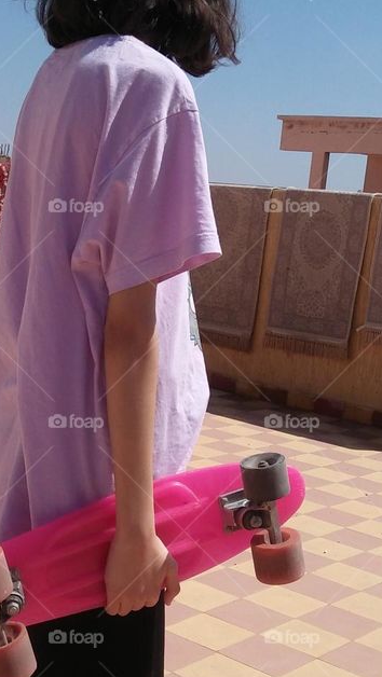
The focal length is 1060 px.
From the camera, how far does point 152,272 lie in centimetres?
113

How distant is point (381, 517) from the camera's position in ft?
13.8

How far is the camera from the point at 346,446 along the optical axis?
547cm

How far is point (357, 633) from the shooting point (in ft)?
9.86

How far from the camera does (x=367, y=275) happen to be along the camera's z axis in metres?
5.95

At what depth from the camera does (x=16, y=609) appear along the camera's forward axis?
1.16 m

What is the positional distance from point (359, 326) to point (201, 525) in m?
4.84

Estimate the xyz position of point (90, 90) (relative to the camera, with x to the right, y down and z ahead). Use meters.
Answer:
(-0.11, -0.27, 1.14)

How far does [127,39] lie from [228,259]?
528 centimetres

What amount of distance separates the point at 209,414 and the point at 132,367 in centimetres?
487

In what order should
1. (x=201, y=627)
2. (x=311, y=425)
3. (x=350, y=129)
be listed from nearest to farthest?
(x=201, y=627)
(x=311, y=425)
(x=350, y=129)

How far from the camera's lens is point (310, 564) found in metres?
3.54

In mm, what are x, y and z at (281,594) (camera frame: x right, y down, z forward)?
(275, 785, 3246)

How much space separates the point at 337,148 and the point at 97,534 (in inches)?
487

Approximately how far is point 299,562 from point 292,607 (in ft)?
6.29

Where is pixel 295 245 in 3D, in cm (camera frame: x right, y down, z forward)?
(60, -54, 617)

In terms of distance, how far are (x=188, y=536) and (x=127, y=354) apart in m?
0.26

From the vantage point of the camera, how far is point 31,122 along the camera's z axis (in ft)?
4.11

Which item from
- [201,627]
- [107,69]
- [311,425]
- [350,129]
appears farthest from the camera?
[350,129]

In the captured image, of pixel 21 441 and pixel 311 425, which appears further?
pixel 311 425

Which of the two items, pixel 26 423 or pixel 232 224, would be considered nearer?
pixel 26 423

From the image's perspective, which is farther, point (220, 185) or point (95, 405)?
point (220, 185)

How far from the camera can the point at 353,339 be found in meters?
6.07
